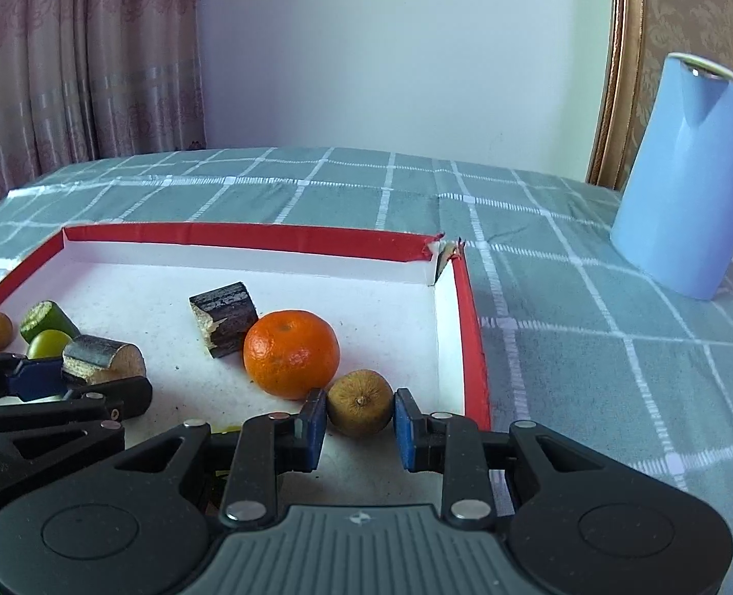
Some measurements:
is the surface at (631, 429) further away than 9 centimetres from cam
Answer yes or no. Yes
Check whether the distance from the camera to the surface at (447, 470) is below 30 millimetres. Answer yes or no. No
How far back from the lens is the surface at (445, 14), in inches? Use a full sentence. The surface at (445, 14) has a depth from the camera of 30.2 inches.
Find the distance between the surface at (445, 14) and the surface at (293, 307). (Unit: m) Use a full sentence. Going straight from the surface at (445, 14) to the surface at (293, 307) covers 0.938 metres.
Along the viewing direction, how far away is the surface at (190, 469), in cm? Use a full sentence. The distance between the lens and the surface at (190, 469) is 6.7 centimetres.
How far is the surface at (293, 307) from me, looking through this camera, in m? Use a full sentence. The camera is separated from the surface at (293, 307) by 0.231 metres.
